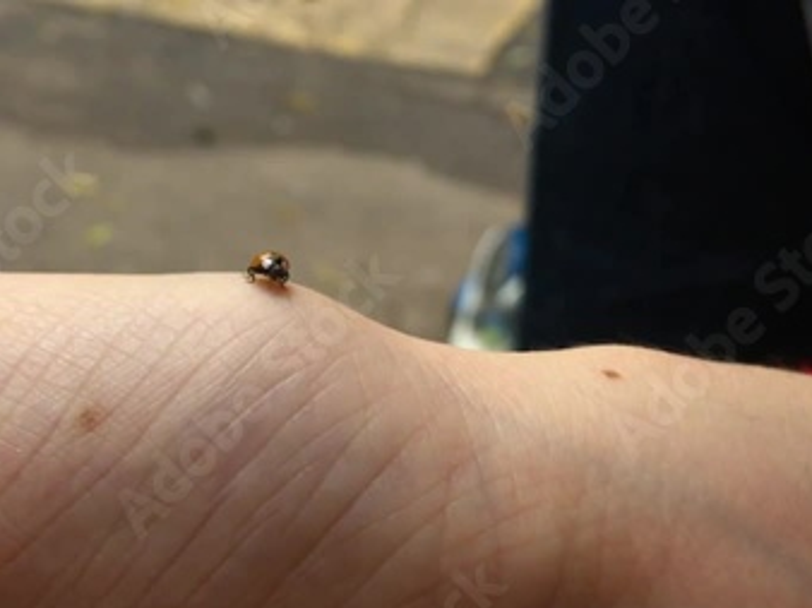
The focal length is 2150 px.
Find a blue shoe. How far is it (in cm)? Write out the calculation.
Pixel: (491, 291)
Opposite edges: (476, 347), (515, 224)
Size in the image = sqrt((515 - 476)^2 + (347 - 224)^2) = 129 px
True size ≈ 10.0 cm
Distance from the camera = focal length * true size / size in the image = 2150 * 10.0 / 129 = 166.7 cm
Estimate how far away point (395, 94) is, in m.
1.95
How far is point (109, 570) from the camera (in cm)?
106.3
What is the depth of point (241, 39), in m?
2.00
